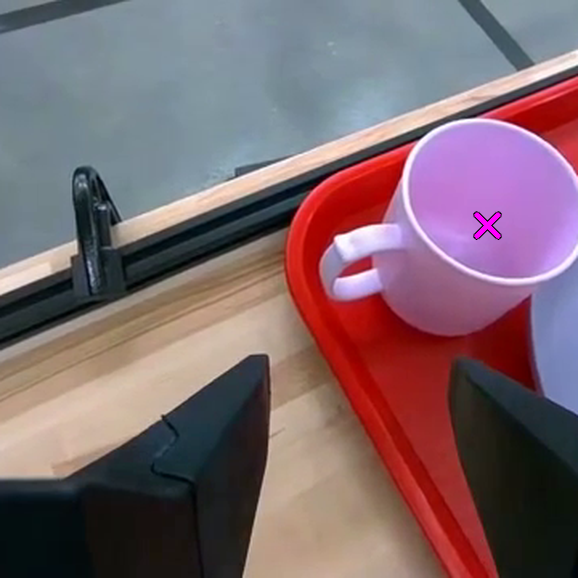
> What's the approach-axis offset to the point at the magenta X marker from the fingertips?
Roughly 20.1 centimeters ahead of the tips.
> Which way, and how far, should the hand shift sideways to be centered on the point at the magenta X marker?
Probably 8.6 centimeters right.
